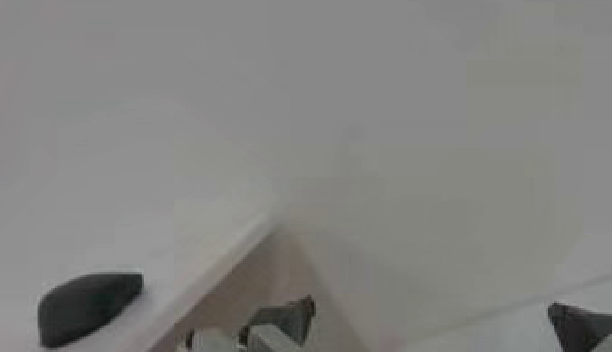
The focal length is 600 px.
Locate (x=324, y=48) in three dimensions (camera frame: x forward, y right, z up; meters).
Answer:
(0.636, 0.021, 0.134)

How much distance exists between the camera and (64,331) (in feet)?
1.652

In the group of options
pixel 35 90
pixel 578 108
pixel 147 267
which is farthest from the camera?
pixel 35 90

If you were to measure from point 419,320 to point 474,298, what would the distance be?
71 millimetres

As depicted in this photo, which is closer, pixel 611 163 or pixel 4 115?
pixel 611 163

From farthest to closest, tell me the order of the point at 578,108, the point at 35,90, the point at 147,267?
1. the point at 35,90
2. the point at 147,267
3. the point at 578,108

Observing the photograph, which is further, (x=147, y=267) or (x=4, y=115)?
(x=4, y=115)

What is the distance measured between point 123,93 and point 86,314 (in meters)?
0.288

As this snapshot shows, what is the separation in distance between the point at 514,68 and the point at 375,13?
0.503 feet

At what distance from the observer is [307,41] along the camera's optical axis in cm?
63.9

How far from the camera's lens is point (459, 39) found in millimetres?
595

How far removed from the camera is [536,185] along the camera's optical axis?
0.614 m

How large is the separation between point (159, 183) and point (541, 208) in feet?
1.429

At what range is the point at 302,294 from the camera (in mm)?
728

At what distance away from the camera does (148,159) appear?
28.73 inches

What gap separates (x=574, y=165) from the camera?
1.957ft

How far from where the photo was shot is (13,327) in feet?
2.328

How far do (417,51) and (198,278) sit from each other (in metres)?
0.306

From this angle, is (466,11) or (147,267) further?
(147,267)

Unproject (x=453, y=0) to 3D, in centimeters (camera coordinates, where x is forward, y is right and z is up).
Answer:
(58.6, 14.9, 17.6)

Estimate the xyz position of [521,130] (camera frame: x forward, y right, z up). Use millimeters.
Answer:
(602, 226, 48)

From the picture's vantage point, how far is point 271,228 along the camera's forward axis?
70.7cm

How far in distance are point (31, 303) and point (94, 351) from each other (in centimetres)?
42.0
